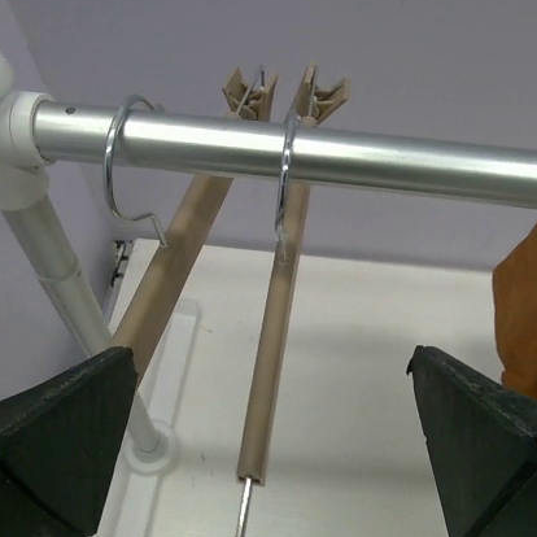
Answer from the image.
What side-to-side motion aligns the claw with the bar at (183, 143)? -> left by 31 mm
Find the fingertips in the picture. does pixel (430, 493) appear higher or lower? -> lower
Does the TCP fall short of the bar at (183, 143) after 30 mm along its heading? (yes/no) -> yes
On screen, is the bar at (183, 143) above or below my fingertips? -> above
